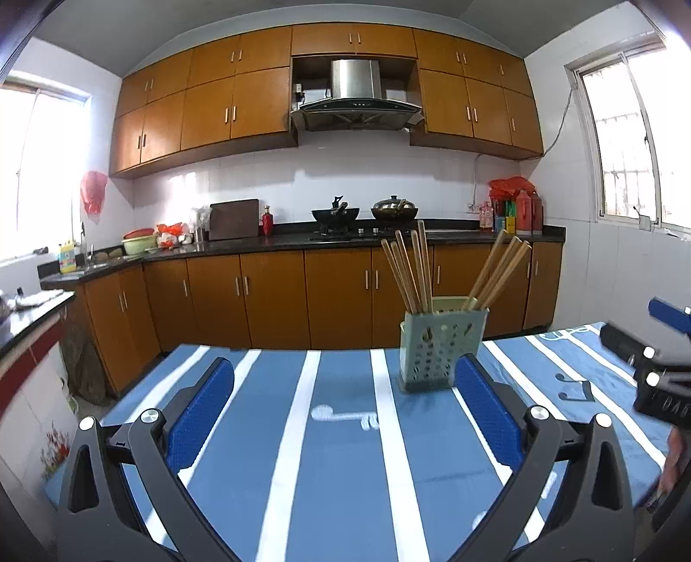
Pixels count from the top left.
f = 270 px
Estimate the camera's range to the point at [347, 323]. Tell me briefly.
1.6 m, roughly.

Estimate the camera's range to the point at [147, 270]. Tell me briefly.
1.4 m, roughly.

Estimate the camera's range to the point at [265, 449]. Tell me briefly.
0.3 m, roughly.

Estimate the camera's range to the point at [273, 391]. Tell me briefly.
0.4 m, roughly.

Estimate the camera's range to the point at [147, 111]. Tell me briefly.
1.3 m, roughly.

